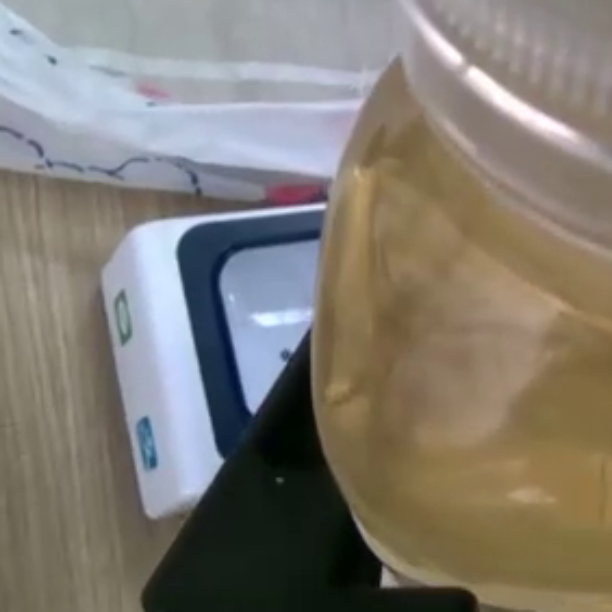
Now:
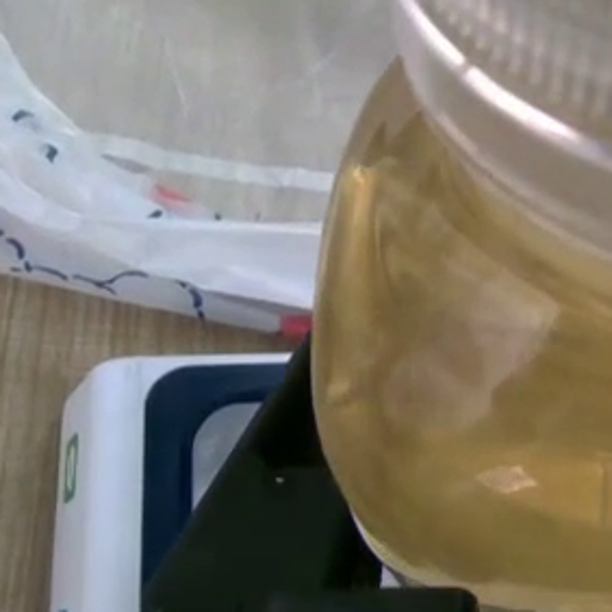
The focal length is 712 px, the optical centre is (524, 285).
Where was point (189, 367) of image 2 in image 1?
[205, 223]
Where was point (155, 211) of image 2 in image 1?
[148, 102]
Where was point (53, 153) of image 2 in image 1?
[53, 61]
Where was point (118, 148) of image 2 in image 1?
[92, 58]
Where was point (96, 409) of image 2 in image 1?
[138, 266]
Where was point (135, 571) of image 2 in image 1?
[197, 374]
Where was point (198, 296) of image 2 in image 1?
[194, 175]
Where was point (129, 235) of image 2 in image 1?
[134, 121]
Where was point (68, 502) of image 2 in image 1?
[124, 346]
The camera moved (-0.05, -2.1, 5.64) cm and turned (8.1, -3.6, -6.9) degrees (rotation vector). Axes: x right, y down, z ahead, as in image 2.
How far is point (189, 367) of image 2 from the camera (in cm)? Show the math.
Match in image 1: (205, 223)
Lens distortion: small
With the camera's turn undone = (205, 223) rotated by (-8.1, 3.6, 6.9) degrees = (262, 290)
Shift in y = 290 - 367 = -77 px
Pixels from centre = 290 - 285 = 5 px
Depth = (focal length * move down - pixels from centre * move ahead) / shift = (712 * (-2.1) - 5 * 5.64) / (-77) = (-1495.2 - 28.2) / (-77) = -1523.4 / (-77) = 19.8 cm
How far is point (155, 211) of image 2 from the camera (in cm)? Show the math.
Match in image 1: (148, 102)
Lens distortion: small
With the camera's turn undone = (148, 102) rotated by (-8.1, 3.6, 6.9) degrees = (230, 171)
Shift in x = 230 - 155 = 75 px
Pixels from centre = 230 - 524 = -294 px
Depth = (focal length * move right - pixels from centre * move ahead) / shift = (712 * (-0.05) - (-294) * 5.64) / 75 = (-35.6 - (-1658.16)) / 75 = 1622.56 / 75 = 21.6 cm
